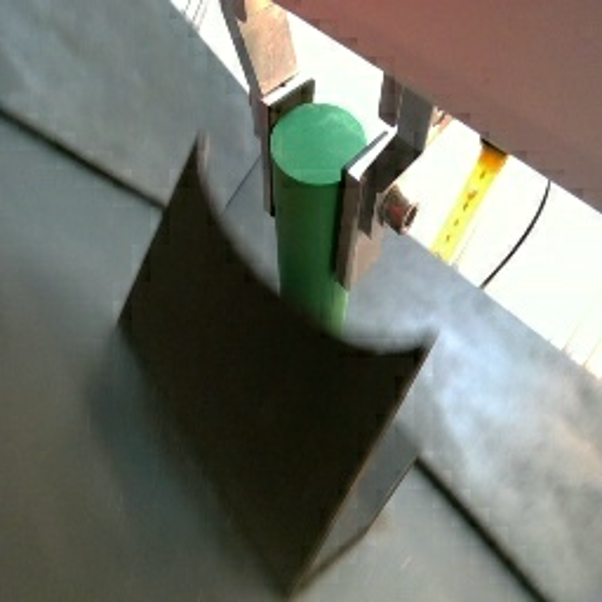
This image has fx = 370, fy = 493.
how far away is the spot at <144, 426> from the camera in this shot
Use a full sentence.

The distance from the camera to the spot at <144, 426> comes out to 131 millimetres.

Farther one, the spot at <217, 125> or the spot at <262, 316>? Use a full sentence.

Comparing the spot at <262, 316> and the spot at <217, 125>, the more distant object is the spot at <217, 125>.

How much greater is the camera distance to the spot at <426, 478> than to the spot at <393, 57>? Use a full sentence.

Behind the spot at <393, 57>, at a greater camera distance, sits the spot at <426, 478>, by 237 millimetres.

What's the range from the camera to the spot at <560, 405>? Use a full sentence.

From the viewpoint of this photo, the spot at <560, 405> is 340 millimetres away.

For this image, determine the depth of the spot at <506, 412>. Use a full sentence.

The spot at <506, 412> is at a depth of 333 millimetres.

